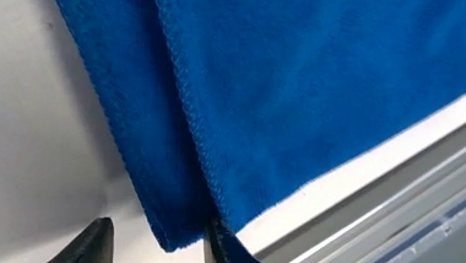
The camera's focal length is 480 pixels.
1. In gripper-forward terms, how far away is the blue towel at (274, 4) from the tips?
2.8 centimetres
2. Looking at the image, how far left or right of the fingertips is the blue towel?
right 3.1 centimetres
